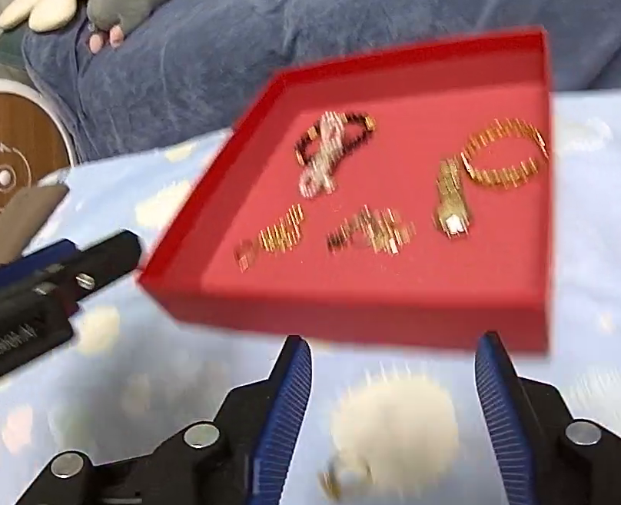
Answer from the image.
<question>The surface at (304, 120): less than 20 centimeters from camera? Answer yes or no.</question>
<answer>No</answer>
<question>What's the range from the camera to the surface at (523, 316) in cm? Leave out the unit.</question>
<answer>17.2</answer>
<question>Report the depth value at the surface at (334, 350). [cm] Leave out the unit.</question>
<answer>25.0</answer>
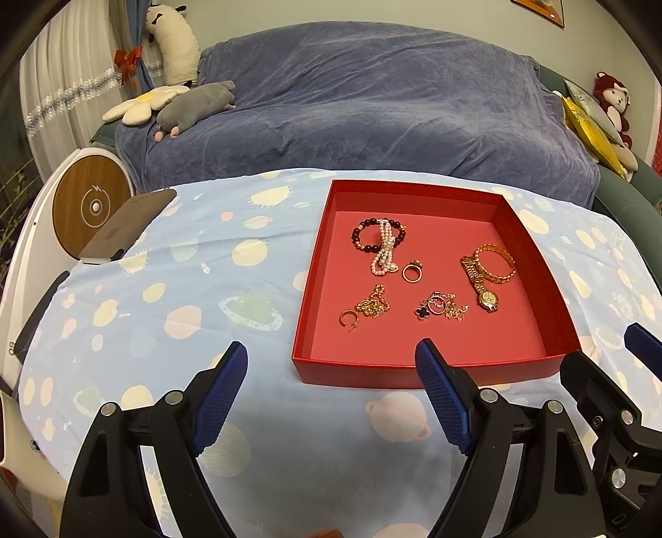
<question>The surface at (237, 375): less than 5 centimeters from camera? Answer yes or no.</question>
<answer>No</answer>
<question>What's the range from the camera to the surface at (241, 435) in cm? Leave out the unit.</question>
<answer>16.1</answer>
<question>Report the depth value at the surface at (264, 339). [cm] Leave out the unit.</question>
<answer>22.0</answer>
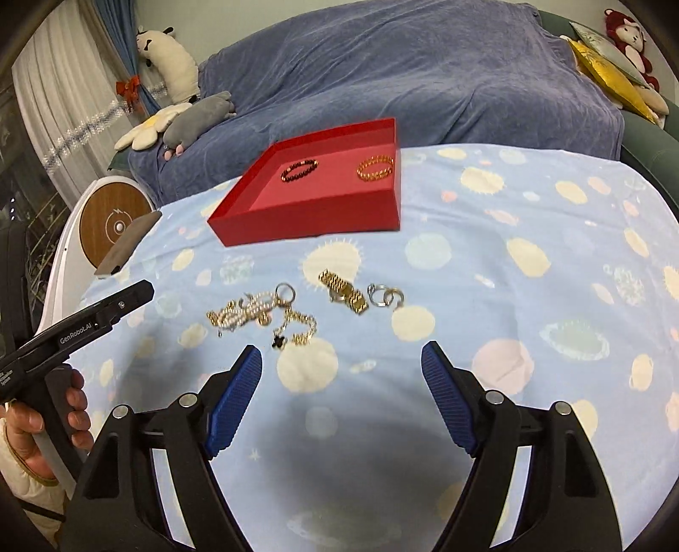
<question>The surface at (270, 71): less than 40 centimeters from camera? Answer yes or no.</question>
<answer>No</answer>
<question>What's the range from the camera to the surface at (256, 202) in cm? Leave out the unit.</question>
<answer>40.1</answer>
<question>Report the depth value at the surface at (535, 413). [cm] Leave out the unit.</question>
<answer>6.2</answer>
